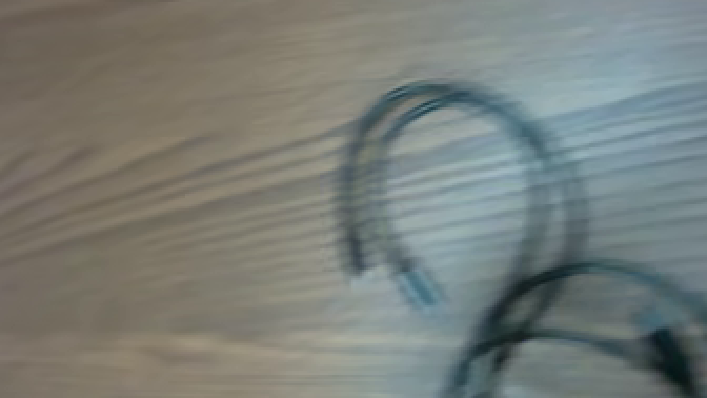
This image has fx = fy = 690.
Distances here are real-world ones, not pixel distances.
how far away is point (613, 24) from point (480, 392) 20.3cm
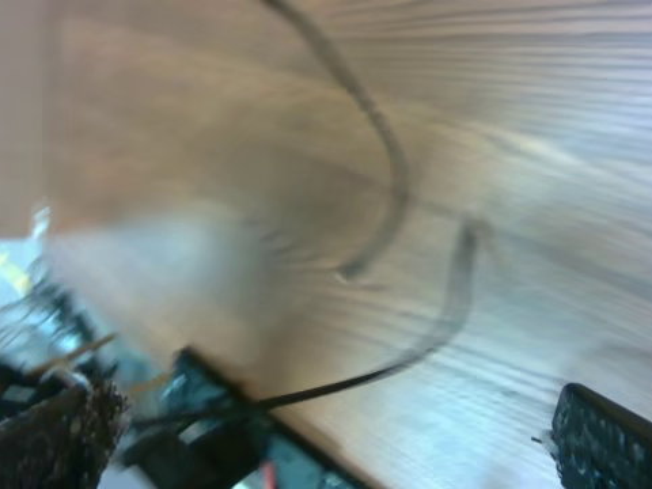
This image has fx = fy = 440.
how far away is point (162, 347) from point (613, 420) 62.6cm
